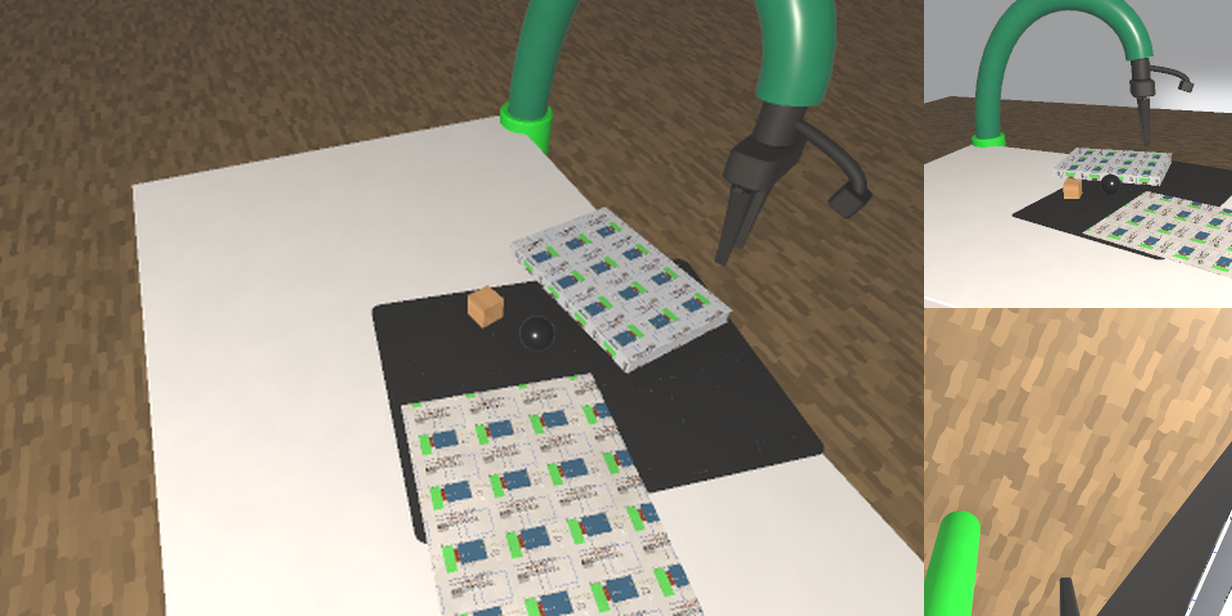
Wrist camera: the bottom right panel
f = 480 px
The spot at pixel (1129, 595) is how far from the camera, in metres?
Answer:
0.172 metres
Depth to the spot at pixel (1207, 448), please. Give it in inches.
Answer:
43.4 inches
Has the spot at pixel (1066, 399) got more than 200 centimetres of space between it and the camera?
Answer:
no
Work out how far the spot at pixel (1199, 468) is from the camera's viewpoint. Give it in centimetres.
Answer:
111.7 centimetres
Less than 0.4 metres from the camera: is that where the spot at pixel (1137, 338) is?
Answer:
no
